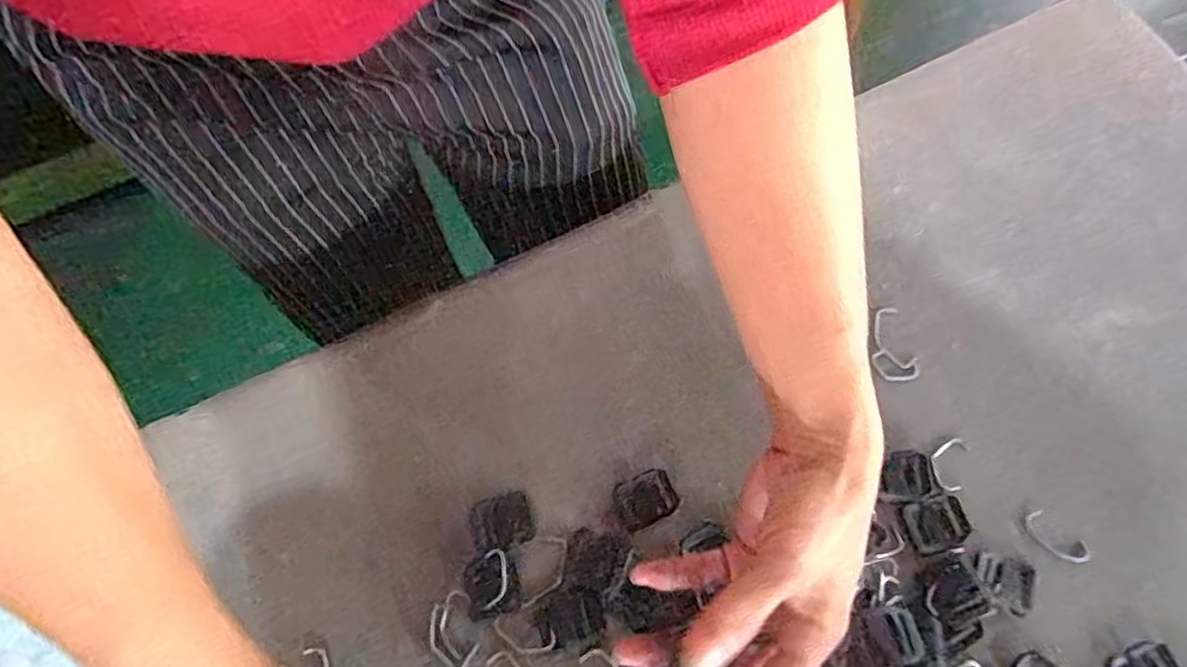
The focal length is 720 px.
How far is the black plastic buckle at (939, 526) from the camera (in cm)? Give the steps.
Opposite edges: (904, 534), (967, 517)
Actual size ≈ 3.7 cm
Apparent size = √((967 − 904)² + (534 − 517)²) = 65 px
Distance from the camera = focal length × actual size ÷ apparent size = 720 × 3.7 ÷ 65 = 41.0 cm
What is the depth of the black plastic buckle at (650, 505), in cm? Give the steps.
Opposite edges: (614, 515), (674, 485)
Actual size ≈ 3.9 cm
Apparent size = √((674 − 614)² + (515 − 485)²) = 67 px
Distance from the camera = focal length × actual size ÷ apparent size = 720 × 3.9 ÷ 67 = 41.9 cm
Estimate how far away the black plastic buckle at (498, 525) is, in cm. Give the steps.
Opposite edges: (468, 521), (536, 521)
Actual size ≈ 3.9 cm
Apparent size = 536 − 468 = 68 px
Distance from the camera = focal length × actual size ÷ apparent size = 720 × 3.9 ÷ 68 = 41.3 cm
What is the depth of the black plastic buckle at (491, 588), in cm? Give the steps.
Opposite edges: (483, 552), (498, 615)
Actual size ≈ 3.6 cm
Apparent size = √((498 − 483)² + (615 − 552)²) = 65 px
Distance from the camera = focal length × actual size ÷ apparent size = 720 × 3.6 ÷ 65 = 39.9 cm
